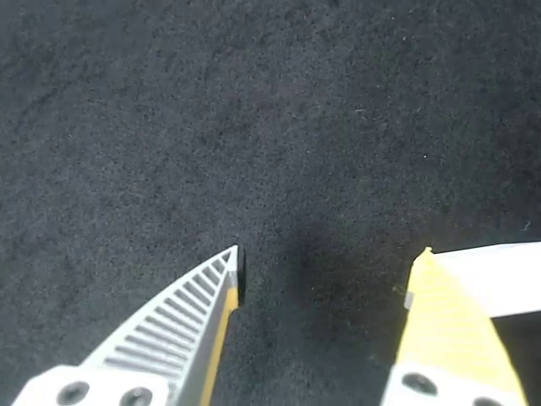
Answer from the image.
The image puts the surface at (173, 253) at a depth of 0.156 m.
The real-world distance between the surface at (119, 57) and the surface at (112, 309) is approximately 0.103 m.
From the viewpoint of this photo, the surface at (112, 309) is 0.156 m away.
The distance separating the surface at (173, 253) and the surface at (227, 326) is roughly 0.036 m.
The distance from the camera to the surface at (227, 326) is 0.152 m.
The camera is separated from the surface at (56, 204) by 0.159 m.
